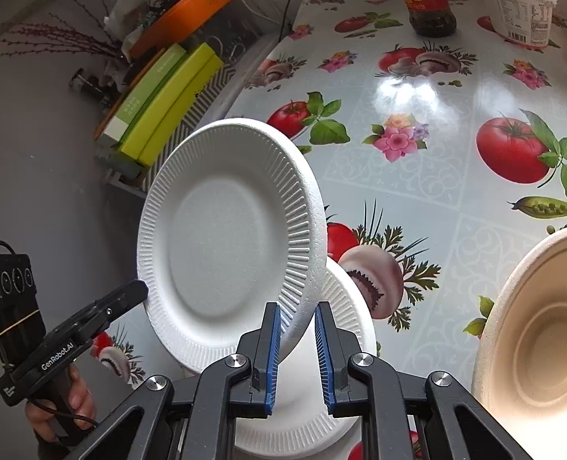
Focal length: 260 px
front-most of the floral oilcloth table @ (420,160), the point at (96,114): floral oilcloth table @ (420,160)
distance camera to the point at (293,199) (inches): 5.2
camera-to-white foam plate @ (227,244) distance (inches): 6.4
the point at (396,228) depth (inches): 6.9
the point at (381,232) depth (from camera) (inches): 7.1
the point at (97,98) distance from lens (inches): 28.9
